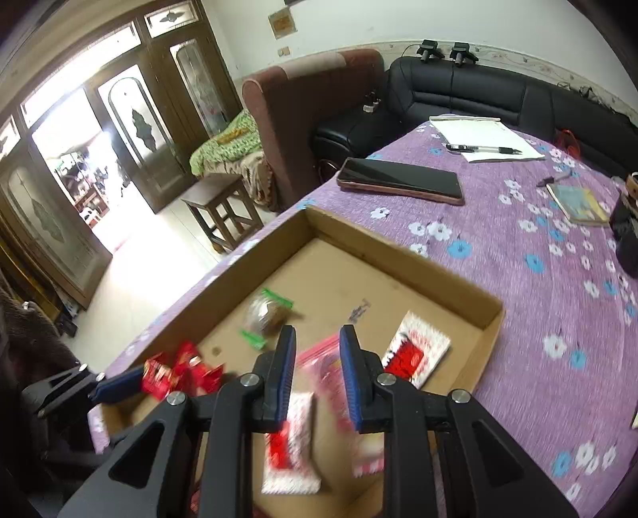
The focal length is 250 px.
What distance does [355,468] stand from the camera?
0.110 metres

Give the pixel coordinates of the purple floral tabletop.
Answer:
(538,255)

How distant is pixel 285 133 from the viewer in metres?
1.093

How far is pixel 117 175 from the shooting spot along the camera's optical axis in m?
2.335

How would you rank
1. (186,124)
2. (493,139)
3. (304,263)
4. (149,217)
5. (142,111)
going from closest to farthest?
(304,263) → (493,139) → (142,111) → (186,124) → (149,217)

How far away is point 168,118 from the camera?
2043 millimetres

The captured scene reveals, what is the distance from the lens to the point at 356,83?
115.5 cm

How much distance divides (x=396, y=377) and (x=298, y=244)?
0.194 m

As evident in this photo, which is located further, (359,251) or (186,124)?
(186,124)

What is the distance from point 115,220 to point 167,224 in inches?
59.26

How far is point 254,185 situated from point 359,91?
36.15 inches

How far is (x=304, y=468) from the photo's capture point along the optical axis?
115mm

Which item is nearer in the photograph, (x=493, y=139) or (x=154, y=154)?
(x=493, y=139)

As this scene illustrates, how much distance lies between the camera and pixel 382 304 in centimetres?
19.4

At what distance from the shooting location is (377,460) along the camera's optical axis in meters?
0.110

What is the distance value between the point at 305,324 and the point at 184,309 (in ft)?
0.360

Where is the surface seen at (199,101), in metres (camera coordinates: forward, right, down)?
(2.203, -1.432, -2.012)

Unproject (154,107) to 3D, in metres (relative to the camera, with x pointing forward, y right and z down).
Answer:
(1.847, -1.835, -1.809)
